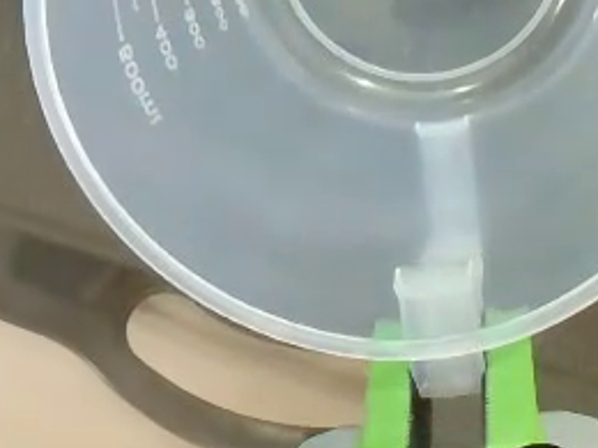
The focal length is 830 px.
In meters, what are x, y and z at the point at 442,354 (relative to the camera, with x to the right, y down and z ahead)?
(0.020, 0.019, 0.119)

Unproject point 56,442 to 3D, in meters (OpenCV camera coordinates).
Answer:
(-0.093, 0.084, 0.305)

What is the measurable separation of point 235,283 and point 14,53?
0.490 ft

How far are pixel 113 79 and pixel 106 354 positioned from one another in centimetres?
14.1

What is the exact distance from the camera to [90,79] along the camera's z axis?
0.113 metres

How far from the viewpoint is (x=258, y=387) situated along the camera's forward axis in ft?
0.901

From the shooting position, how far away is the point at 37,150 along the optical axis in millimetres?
248

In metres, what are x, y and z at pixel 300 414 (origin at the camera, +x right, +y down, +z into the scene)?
(0.000, 0.064, 0.277)

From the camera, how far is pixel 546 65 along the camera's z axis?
0.188 meters

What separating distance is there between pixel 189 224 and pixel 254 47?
6.4 cm

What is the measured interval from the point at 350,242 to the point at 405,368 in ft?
0.082

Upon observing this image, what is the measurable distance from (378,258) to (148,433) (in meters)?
0.183

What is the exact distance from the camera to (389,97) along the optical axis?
202mm

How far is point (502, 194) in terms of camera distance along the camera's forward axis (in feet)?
0.488

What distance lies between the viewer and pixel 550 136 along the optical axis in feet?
0.505

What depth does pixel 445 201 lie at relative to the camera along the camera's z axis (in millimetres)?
156

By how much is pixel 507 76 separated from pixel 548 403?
0.353ft

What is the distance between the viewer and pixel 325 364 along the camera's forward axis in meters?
0.264
